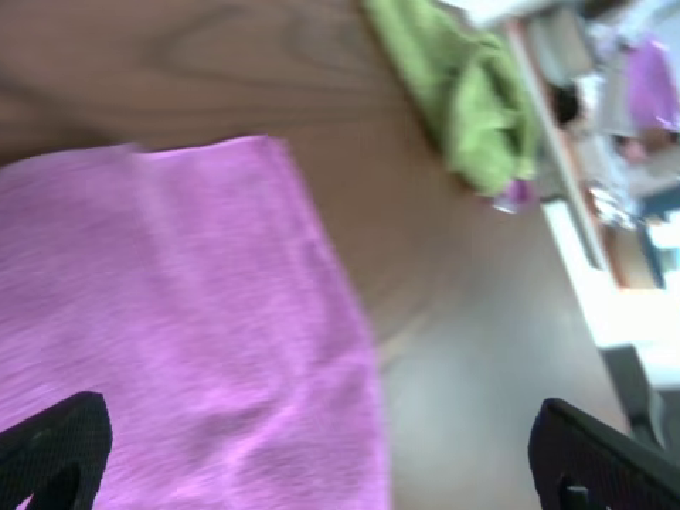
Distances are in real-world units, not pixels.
Query: distance the point at [641, 173] and the point at [214, 43]
Use a full sentence.
Result: The actual distance between the point at [641, 173] and the point at [214, 43] is close to 176.5 centimetres.
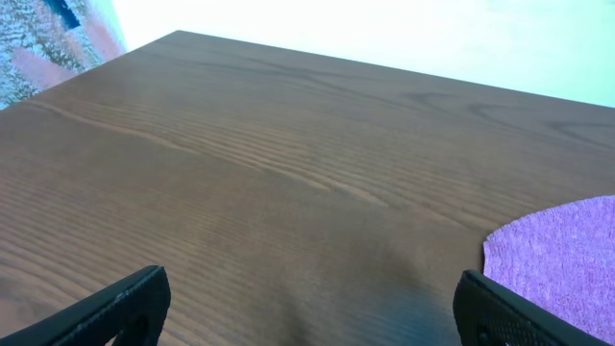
Query: distance the point at [260, 244] and the point at [525, 271]
Use a full sentence.
Result: The actual distance between the point at [260, 244] and the point at [525, 271] is close to 22.9 centimetres.
